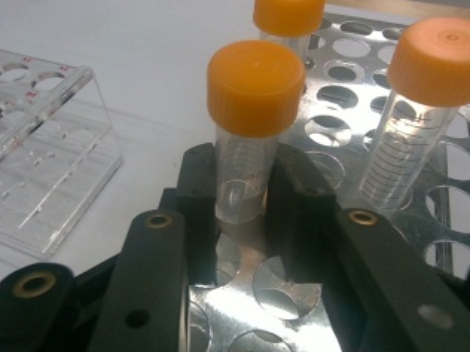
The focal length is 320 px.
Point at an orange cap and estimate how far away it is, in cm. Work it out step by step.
Location: (449, 52)
Edge pixels: (431, 106), (460, 20)
Span in the image = √((460 - 431)² + (106 - 20)²) = 91 px
Real span ≈ 2.1 cm
Depth = focal length · real span / span in the image = 320 · 2.1 / 91 = 7.4 cm
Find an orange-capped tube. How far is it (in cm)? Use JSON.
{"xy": [255, 67], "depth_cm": 6.0}
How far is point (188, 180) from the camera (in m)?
0.08
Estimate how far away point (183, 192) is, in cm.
7.6
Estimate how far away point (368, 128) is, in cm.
13.5
